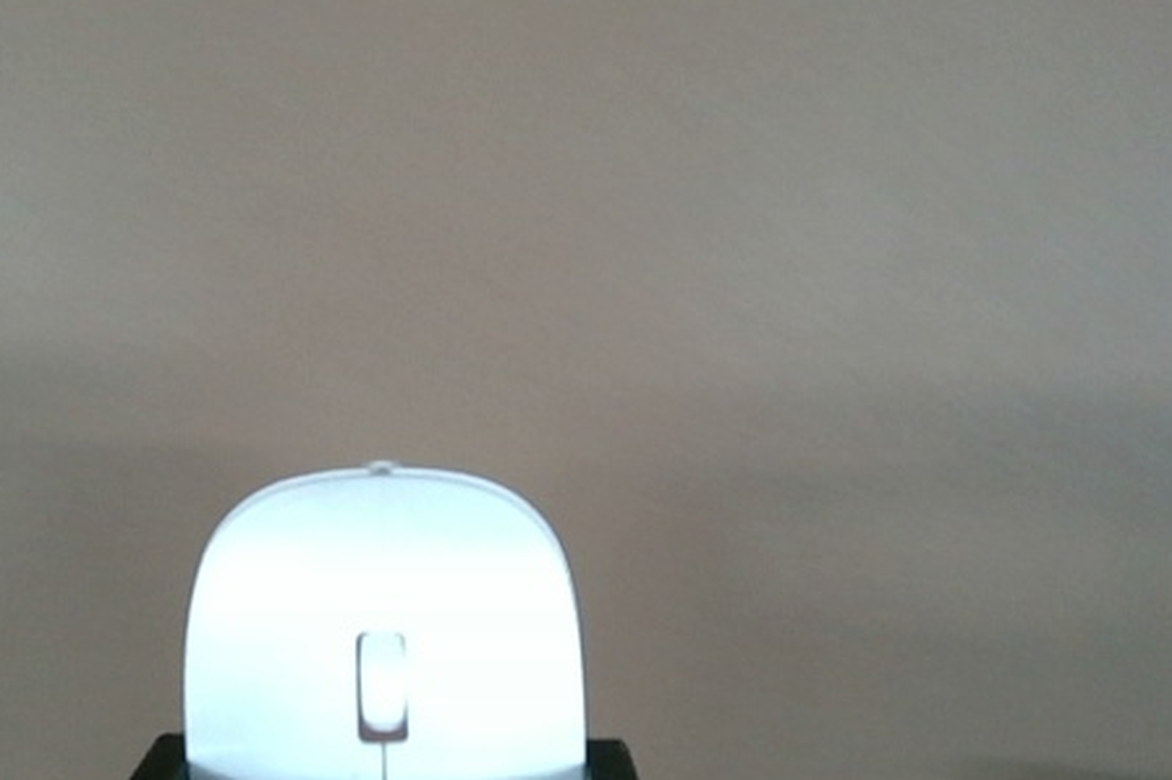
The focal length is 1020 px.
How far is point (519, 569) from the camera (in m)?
0.14
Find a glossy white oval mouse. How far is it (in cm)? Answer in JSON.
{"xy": [383, 663], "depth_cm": 14.0}
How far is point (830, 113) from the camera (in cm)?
26.5
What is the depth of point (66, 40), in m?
0.26
